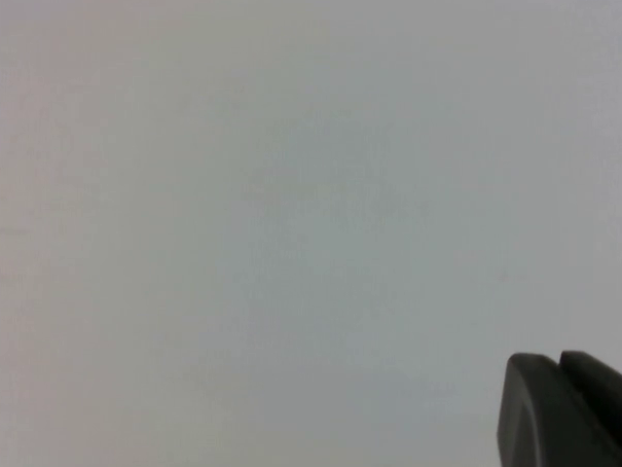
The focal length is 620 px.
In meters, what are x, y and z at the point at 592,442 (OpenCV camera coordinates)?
(0.036, 0.027, 0.080)

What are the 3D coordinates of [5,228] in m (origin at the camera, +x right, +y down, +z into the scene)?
(-0.243, -0.004, 0.505)

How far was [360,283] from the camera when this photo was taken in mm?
509

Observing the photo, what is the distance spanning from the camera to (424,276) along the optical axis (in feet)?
1.666

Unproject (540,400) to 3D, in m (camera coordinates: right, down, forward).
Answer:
(0.034, 0.025, 0.094)

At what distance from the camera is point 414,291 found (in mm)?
509

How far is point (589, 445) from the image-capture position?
0.079m

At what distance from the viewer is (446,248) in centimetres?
50.6

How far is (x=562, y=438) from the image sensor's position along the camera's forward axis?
0.268 ft

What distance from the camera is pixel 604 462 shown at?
7.5 centimetres

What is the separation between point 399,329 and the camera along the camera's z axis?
512 mm

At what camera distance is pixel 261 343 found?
0.515 metres
